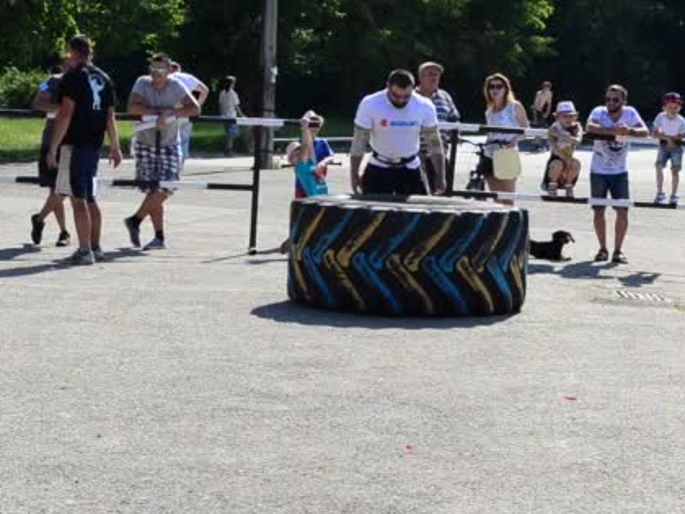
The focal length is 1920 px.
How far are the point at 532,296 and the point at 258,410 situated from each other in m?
5.52

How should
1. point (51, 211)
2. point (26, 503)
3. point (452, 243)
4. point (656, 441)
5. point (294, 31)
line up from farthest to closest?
point (294, 31) → point (51, 211) → point (452, 243) → point (656, 441) → point (26, 503)

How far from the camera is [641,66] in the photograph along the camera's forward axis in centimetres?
7713

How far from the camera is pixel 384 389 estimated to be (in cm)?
905

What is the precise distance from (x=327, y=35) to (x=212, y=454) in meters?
53.6

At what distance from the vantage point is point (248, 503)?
655cm

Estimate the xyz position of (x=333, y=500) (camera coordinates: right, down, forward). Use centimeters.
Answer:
(-3, 84, 664)

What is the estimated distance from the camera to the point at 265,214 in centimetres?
2164

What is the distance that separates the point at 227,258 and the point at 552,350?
578 cm

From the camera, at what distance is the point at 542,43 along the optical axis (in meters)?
73.3

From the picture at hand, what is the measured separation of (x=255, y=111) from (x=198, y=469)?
42.0 meters

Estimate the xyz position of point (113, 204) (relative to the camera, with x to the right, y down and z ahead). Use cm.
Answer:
(-259, -59, 2175)

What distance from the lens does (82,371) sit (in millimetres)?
9358

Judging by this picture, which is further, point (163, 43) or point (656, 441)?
point (163, 43)

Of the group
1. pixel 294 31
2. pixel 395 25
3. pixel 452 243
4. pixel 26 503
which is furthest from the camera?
pixel 395 25

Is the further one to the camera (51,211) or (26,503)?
(51,211)

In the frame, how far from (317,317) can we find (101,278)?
8.59 ft

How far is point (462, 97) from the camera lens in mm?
76887

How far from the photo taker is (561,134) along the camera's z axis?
17887 millimetres

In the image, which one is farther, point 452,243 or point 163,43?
point 163,43

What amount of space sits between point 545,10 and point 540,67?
226 inches

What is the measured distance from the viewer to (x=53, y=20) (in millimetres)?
37150

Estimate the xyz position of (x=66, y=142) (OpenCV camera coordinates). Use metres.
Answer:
(-2.16, -0.89, 15.04)
